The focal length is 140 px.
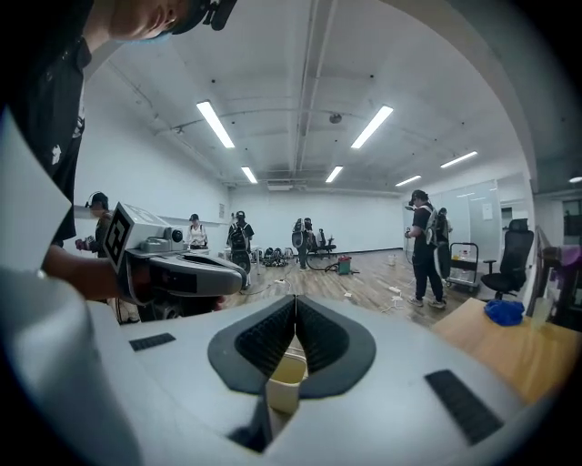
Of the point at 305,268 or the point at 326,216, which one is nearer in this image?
the point at 305,268

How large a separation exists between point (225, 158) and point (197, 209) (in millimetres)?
1719

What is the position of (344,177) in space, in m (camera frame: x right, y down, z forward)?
(2.085, -2.148, 5.167)

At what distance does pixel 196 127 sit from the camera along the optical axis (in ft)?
7.030

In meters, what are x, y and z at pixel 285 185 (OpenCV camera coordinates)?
(-0.281, -1.718, 4.996)

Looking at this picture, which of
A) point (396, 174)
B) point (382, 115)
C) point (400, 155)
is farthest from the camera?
point (396, 174)

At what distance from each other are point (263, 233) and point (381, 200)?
5.583 m

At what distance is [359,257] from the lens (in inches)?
195.64

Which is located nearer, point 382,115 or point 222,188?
point 382,115

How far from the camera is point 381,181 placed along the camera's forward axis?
518.5 cm

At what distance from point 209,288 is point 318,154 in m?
4.645

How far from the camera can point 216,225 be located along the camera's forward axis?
459.9 cm

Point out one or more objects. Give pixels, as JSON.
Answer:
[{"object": "bin", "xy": [285, 369]}]

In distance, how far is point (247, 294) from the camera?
2245 millimetres

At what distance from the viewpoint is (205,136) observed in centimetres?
249.9

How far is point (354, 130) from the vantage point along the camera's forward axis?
281.8 cm

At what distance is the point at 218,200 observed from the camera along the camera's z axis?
462.4 centimetres

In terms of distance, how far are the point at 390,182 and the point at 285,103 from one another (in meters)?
5.564
